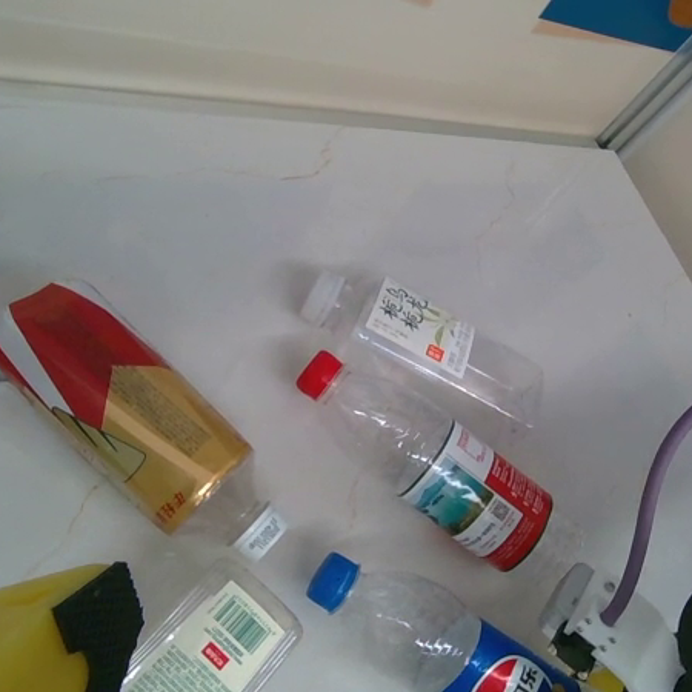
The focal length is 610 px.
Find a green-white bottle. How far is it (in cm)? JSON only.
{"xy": [203, 652], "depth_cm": 27.0}
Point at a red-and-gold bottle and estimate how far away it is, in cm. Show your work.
Pixel: (113, 399)
Opposite edges: (10, 304), (275, 539)
Apparent size = √((275 - 10)² + (539 - 304)²) = 354 px
Real size ≈ 17.9 cm
Distance from the camera = focal length × real size / apparent size = 610 × 17.9 / 354 = 30.8 cm
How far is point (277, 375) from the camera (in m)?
0.426
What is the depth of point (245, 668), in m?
0.276
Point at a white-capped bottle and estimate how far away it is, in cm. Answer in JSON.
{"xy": [428, 340], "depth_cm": 44.0}
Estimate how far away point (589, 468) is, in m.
0.532
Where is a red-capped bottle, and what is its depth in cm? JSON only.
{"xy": [443, 469], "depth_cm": 39.0}
